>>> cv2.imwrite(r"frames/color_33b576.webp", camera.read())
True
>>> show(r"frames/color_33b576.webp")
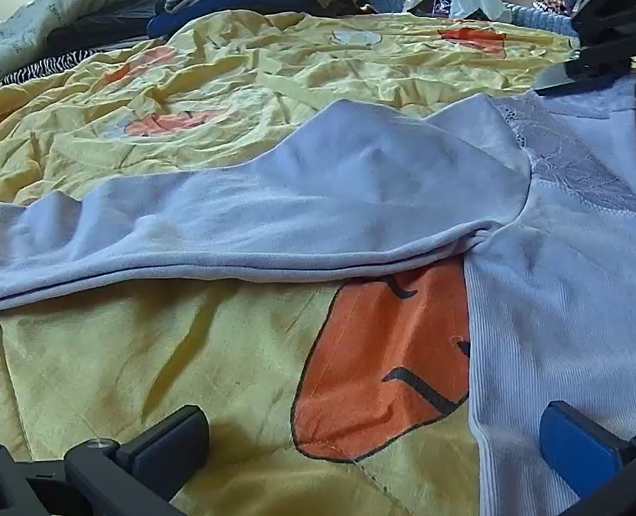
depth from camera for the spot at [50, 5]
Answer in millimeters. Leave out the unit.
845
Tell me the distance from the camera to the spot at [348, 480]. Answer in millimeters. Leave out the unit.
130
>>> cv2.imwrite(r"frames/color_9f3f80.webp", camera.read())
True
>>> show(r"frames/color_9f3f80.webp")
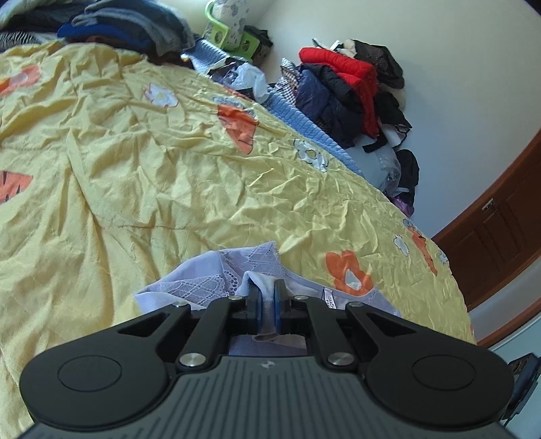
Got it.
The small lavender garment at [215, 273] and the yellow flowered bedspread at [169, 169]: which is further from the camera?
yellow flowered bedspread
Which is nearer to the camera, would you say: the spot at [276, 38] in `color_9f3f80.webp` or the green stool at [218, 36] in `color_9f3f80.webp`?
green stool at [218, 36] in `color_9f3f80.webp`
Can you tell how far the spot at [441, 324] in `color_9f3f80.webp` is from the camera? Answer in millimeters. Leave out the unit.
413
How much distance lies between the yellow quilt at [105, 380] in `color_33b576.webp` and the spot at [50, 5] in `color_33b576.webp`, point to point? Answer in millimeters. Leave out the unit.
996
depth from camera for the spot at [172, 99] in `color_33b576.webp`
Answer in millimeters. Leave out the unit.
418
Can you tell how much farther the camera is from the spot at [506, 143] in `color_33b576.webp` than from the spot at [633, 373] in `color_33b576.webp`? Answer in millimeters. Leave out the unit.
133
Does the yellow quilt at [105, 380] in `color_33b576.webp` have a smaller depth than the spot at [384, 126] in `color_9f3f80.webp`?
Yep.
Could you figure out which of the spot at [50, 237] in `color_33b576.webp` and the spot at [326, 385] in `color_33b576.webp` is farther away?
spot at [50, 237] in `color_33b576.webp`
